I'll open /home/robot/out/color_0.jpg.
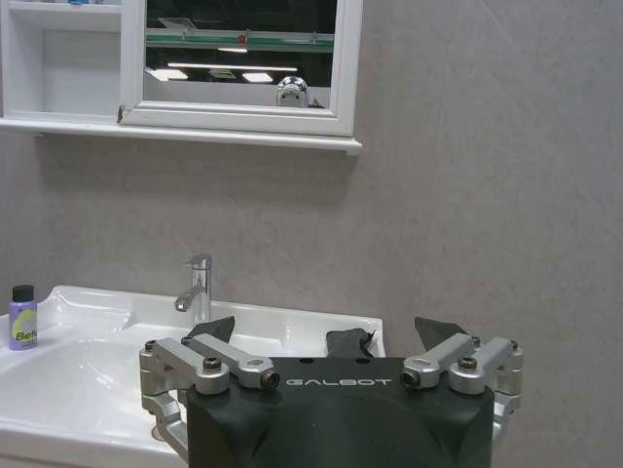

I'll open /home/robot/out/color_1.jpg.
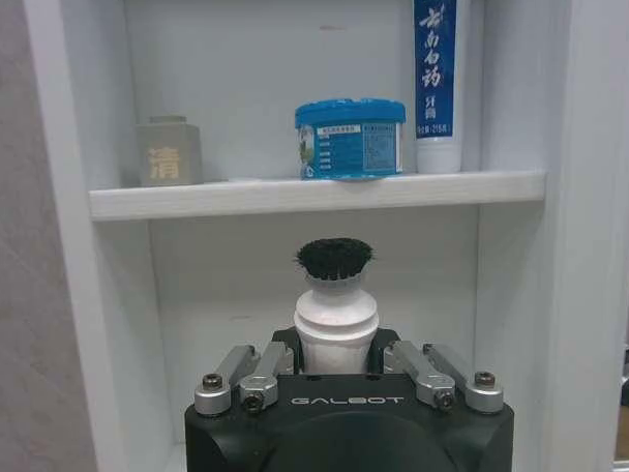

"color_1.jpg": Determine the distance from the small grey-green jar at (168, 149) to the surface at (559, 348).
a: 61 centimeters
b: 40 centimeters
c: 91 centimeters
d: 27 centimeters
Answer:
d
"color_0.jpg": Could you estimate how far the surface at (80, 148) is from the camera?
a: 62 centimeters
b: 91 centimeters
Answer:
b
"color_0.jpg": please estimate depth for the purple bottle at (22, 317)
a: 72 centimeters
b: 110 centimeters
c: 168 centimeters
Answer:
a
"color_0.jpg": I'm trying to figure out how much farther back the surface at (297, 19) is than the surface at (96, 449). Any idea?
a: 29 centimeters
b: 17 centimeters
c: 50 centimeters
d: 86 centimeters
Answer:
a
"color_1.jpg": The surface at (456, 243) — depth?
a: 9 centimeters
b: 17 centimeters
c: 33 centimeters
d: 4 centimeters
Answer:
c
